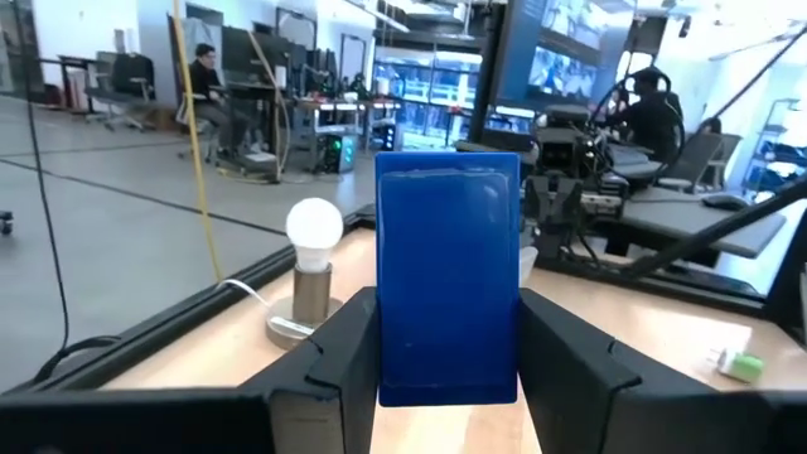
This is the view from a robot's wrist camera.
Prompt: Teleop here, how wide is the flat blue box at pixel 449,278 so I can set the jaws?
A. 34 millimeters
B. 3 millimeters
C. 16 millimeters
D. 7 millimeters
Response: A

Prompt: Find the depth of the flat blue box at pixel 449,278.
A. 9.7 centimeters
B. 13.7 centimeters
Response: A

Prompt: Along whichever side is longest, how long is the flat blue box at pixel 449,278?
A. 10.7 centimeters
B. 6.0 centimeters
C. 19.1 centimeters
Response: B

